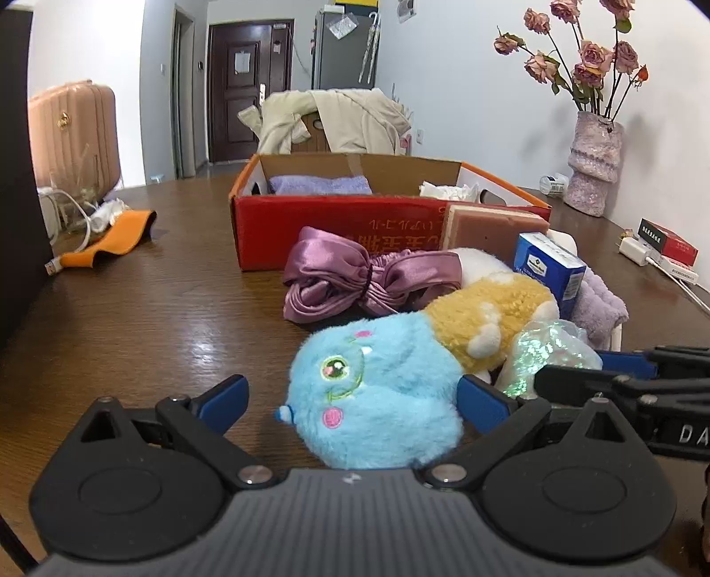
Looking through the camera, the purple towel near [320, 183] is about 17.1 inches away.
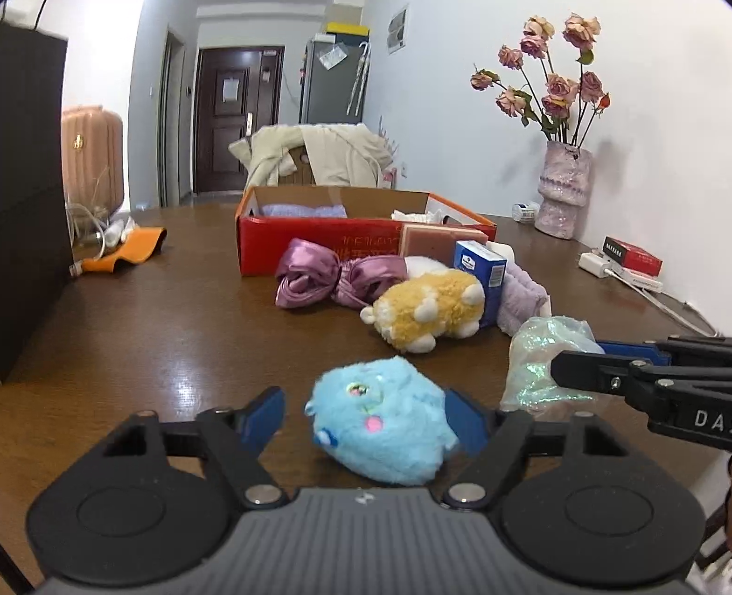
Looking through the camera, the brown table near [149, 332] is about 10.6 inches away.
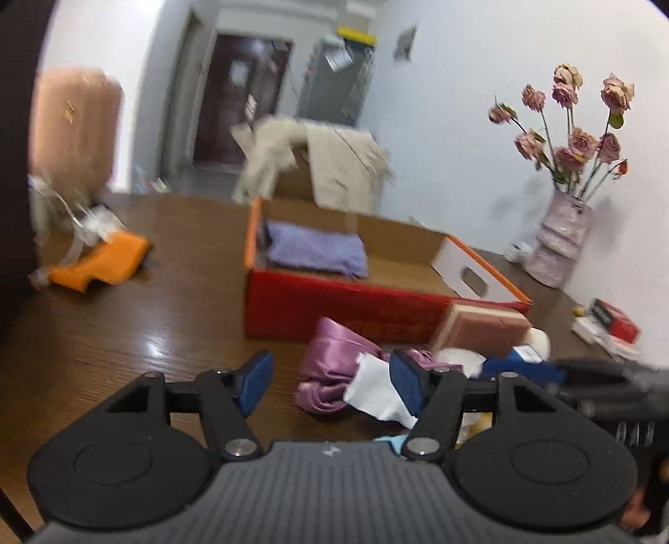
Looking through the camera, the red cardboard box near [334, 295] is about 10.4 inches away.
